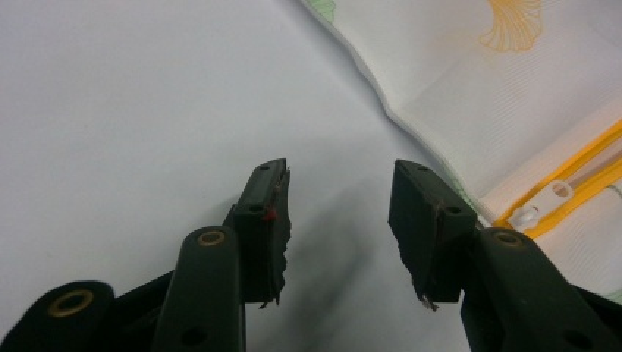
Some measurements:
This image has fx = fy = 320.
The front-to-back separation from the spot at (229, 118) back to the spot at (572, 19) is 0.024 m.
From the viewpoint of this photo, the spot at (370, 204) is 0.135 m away.
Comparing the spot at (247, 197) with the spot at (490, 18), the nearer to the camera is the spot at (247, 197).
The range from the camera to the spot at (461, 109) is 0.150 m.
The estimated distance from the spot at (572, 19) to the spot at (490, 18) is 0.048 m.
